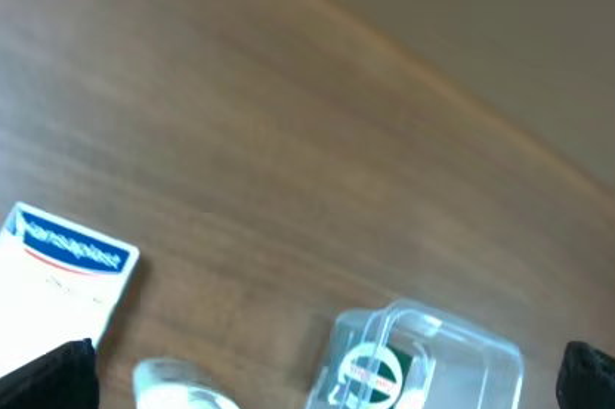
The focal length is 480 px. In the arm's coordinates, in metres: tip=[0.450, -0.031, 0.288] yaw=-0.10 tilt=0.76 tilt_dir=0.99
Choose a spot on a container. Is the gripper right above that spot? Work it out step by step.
Container: pixel (416, 387)
Spot straight below the gripper: (166, 310)
Error right in the image ≈ 0.216 m
Error up in the image ≈ -0.068 m
Image right, in the arm's axes = (cos(yaw), sin(yaw)) = (cos(-0.10), sin(-0.10)) = (0.995, -0.100)
Image up, in the arm's axes = (-sin(yaw), cos(yaw)) = (0.100, 0.995)
Move = error right × image right + error up × image up = 0.216 × (0.995, -0.100) + (-0.068) × (0.100, 0.995) = (0.208, -0.089) m
Target = tip + move = (0.450, -0.031) + (0.208, -0.089) = (0.658, -0.120) m
Length of the move = √(0.208² + (-0.089)²) = 0.226 m
Lined up (within 0.02 m)? 0.226 ≥ 0.02, so no
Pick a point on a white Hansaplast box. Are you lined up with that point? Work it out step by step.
White Hansaplast box: pixel (49, 284)
Spot straight below the gripper: (166, 310)
Error right in the image ≈ -0.077 m
Error up in the image ≈ 0.016 m
Image right, in the arm's axes = (cos(yaw), sin(yaw)) = (cos(-0.10), sin(-0.10)) = (0.995, -0.100)
Image up, in the arm's axes = (-sin(yaw), cos(yaw)) = (0.100, 0.995)
Move = error right × image right + error up × image up = -0.077 × (0.995, -0.100) + 0.016 × (0.100, 0.995) = (-0.075, 0.024) m
Target = tip + move = (0.450, -0.031) + (-0.075, 0.024) = (0.375, -0.007) m
Length of the move = √((-0.075)² + 0.024²) = 0.079 m
Lined up (within 0.02 m)? 0.079 ≥ 0.02, so no
